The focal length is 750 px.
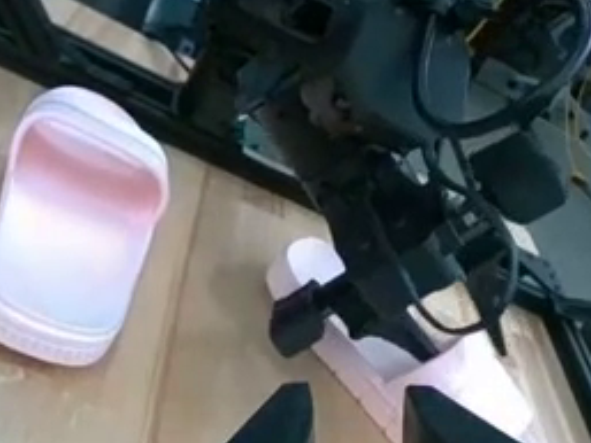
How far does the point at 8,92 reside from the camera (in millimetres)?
559

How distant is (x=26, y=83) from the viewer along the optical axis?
22.87 inches

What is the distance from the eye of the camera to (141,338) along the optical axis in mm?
424

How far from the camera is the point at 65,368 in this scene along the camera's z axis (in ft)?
1.25

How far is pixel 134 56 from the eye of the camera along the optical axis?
2.334ft

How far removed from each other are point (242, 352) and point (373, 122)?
0.18m

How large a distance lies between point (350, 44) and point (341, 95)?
0.02m

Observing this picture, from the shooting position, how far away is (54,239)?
1.367 ft

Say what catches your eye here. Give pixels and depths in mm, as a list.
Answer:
- pink slides (67, 223): 437 mm

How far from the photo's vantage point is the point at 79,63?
60.1 centimetres

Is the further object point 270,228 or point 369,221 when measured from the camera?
point 270,228

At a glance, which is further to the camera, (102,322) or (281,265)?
(281,265)

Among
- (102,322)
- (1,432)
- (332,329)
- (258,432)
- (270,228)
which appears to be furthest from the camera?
(270,228)

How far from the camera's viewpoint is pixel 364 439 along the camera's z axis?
17.74 inches

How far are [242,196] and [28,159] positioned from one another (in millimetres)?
198

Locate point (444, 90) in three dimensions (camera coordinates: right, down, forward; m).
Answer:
(0.067, -0.058, 0.343)

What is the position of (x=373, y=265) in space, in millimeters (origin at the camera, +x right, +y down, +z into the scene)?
(39, 22, 375)

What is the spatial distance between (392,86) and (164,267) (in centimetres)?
21.5
